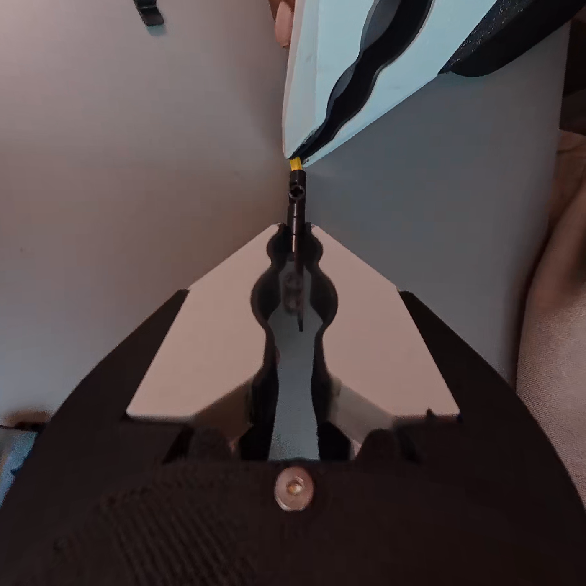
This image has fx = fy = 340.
How far off is point [101, 22] from whoever took this picture?
(a) 12 cm
(b) 25 cm
a
Estimate how far from the lens point [136, 84] is.
(a) 6 cm
(b) 13 cm
(c) 3 cm
b
How far away from the viewer does point [422, 189] sit?
(a) 39 cm
(b) 4 cm
(c) 18 cm
(d) 9 cm
c
How far is point [343, 5] from me, looking through this camera?
(a) 9 cm
(b) 37 cm
(c) 5 cm
(d) 19 cm
a
Please tell me the depth of point [432, 418] as seen from the camera.
(a) 4 cm
(b) 7 cm
(c) 1 cm
(d) 2 cm
b
Distance of point [50, 414] from the lens?
(a) 13 cm
(b) 26 cm
a
i need the depth for point [40, 395]
(a) 3 cm
(b) 13 cm
(c) 7 cm
(d) 4 cm
b
